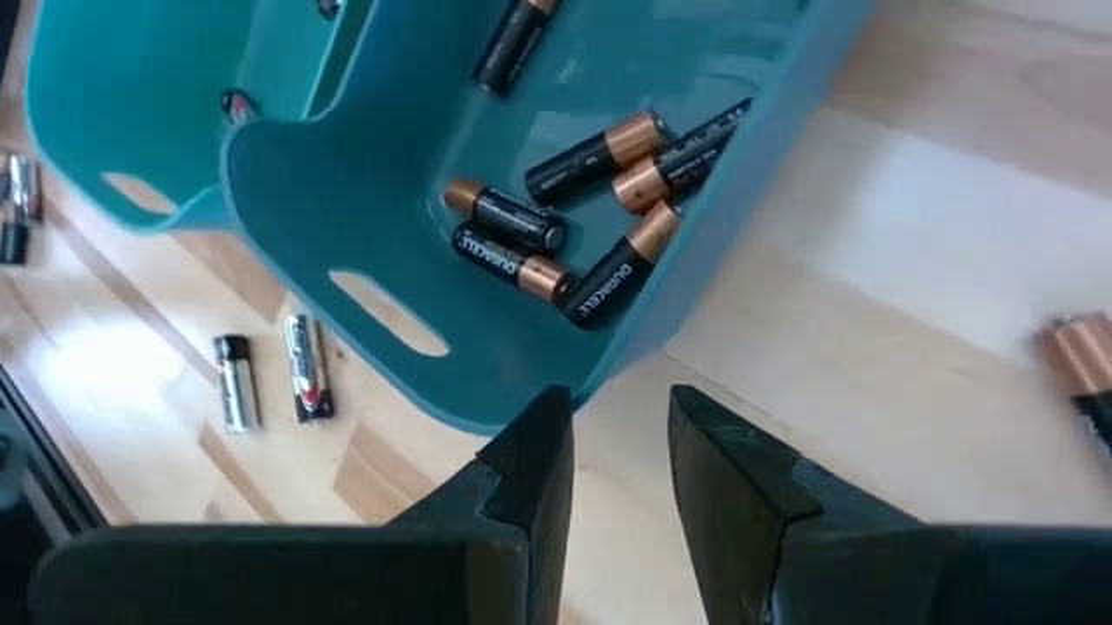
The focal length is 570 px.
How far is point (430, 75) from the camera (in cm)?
20.5
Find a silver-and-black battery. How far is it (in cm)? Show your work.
Pixel: (315, 405)
Endpoints: (297, 314), (317, 421)
Size in the image = √((317 - 297)² + (421 - 314)²) = 109 px
True size ≈ 5.0 cm
Distance from the camera = focal length · true size / size in the image = 570 · 5.0 / 109 = 26.1 cm
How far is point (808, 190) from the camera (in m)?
0.164
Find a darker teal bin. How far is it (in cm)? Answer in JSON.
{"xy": [334, 179], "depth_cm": 18.5}
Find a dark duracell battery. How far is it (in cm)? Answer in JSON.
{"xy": [515, 219], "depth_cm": 19.7}
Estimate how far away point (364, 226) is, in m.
0.191
